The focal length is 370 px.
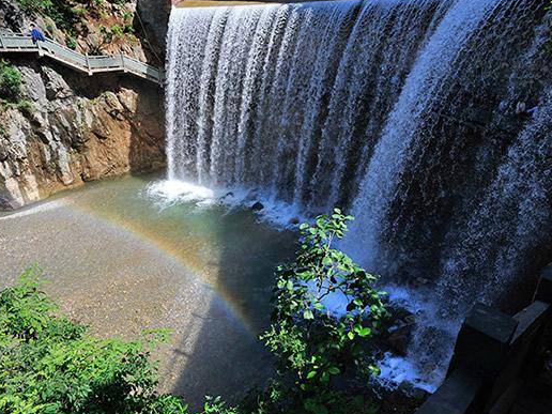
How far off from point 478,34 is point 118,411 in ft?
34.8

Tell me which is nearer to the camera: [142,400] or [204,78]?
[142,400]

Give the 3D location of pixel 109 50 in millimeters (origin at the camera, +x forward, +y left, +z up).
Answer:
(18476, 7969, 7517)

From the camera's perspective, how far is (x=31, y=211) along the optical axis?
16169 mm

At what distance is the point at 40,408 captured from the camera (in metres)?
4.32

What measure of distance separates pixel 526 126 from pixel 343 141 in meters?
6.20

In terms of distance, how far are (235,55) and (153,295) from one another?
10164mm

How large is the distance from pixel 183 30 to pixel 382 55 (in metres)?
10.1

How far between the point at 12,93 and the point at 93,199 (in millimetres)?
5124

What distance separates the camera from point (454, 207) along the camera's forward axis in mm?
9748

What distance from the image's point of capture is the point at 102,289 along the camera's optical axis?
11.5m

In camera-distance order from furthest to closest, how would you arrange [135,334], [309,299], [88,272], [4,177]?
[4,177]
[88,272]
[135,334]
[309,299]

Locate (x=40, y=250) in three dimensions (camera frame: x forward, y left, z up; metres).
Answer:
(13.43, 8.16, -1.52)

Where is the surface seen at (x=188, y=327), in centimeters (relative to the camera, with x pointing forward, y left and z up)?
(1006, 230, -321)

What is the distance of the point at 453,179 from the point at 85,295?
35.9ft

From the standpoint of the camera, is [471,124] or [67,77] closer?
[471,124]

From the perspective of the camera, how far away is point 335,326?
4.37 metres

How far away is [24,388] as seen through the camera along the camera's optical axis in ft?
16.5

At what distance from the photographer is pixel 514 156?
7.68 m

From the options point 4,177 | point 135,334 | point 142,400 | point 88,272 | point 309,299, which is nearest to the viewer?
point 309,299

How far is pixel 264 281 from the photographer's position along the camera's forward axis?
1151 centimetres

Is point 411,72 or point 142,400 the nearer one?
point 142,400

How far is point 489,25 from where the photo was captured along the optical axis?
28.7 feet
